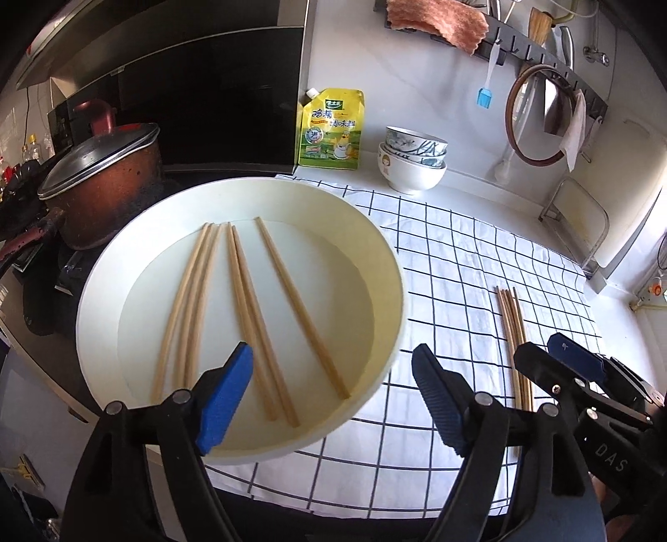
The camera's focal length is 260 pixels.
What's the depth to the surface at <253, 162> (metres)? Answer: 0.458 m.
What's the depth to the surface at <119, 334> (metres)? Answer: 0.179 m.
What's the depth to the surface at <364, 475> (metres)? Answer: 0.156 m.
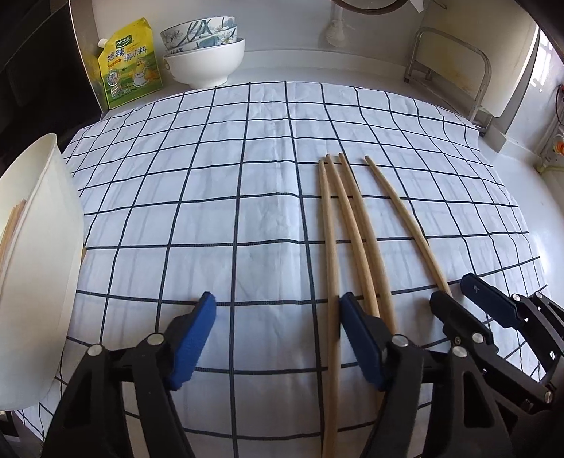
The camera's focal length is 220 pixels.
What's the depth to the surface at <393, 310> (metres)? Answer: 0.114 m.
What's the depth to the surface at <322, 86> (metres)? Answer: 0.244 m.
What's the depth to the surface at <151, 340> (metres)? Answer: 0.067 m.
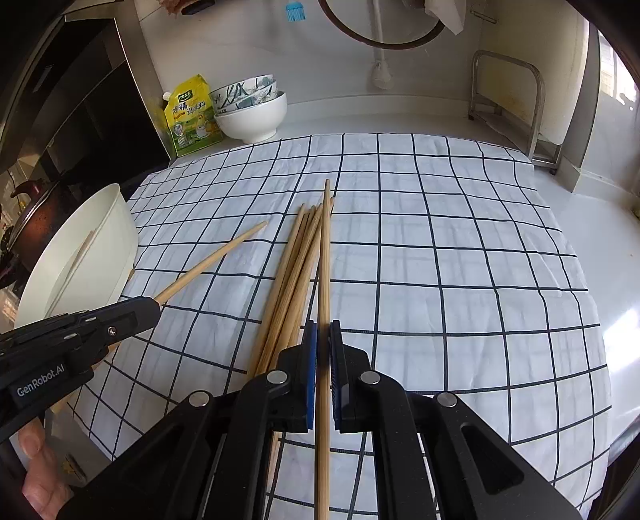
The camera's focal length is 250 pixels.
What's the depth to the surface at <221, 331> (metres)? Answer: 0.170 m.
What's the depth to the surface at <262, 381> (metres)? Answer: 0.074 m.
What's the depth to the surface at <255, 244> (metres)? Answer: 0.217 m.
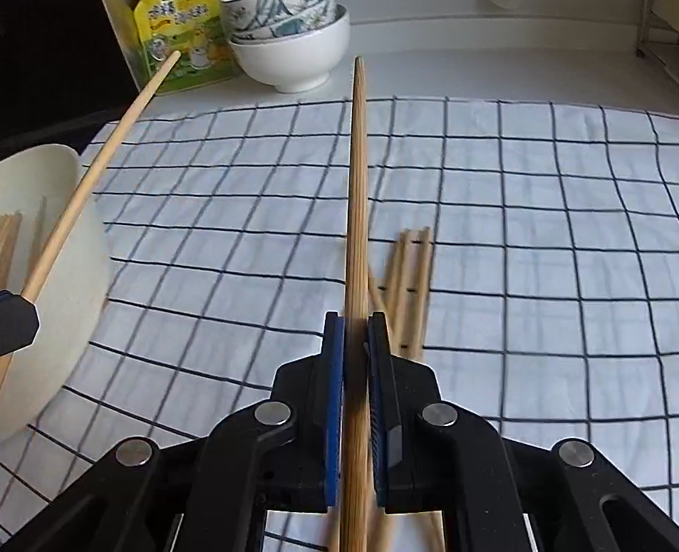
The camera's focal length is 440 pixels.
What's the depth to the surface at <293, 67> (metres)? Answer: 0.404 m.
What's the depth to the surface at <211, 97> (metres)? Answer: 0.489 m.
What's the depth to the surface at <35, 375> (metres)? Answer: 0.216 m.
